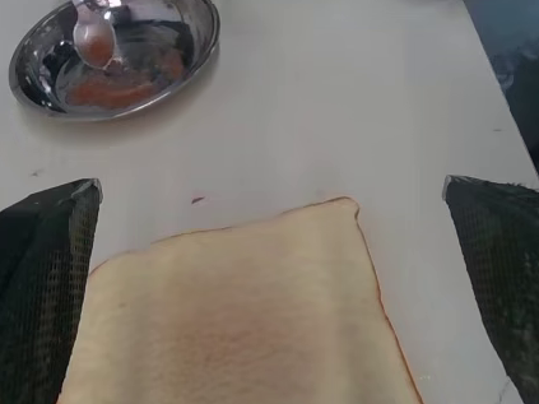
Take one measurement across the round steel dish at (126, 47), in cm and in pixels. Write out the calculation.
True size: about 13.6 cm
Edge pixels: (12, 88), (217, 15)
Size in the image = sqrt((217 - 12)^2 + (88 - 15)^2) = 218 px
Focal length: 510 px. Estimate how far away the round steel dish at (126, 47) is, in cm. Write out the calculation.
Distance from the camera = focal length * true size / size in the image = 510 * 13.6 / 218 = 31.8 cm
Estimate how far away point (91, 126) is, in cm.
31.0
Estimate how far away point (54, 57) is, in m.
0.344
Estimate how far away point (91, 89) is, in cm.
33.0
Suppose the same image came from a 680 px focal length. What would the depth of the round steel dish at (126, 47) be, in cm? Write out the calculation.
Distance from the camera = focal length * true size / size in the image = 680 * 13.6 / 218 = 42.4 cm
